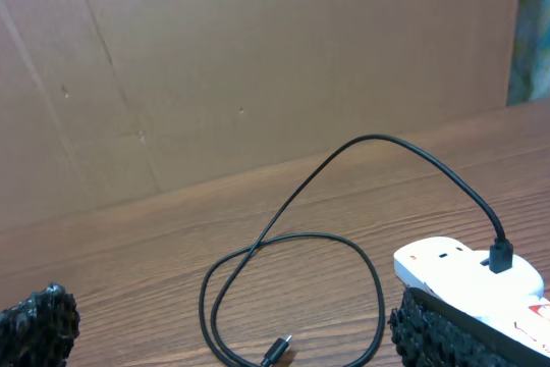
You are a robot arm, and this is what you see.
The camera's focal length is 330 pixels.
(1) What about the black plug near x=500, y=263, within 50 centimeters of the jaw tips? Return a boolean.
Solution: True
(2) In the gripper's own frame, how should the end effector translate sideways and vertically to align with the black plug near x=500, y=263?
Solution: 18.2 centimeters to the right, 7.6 centimeters down
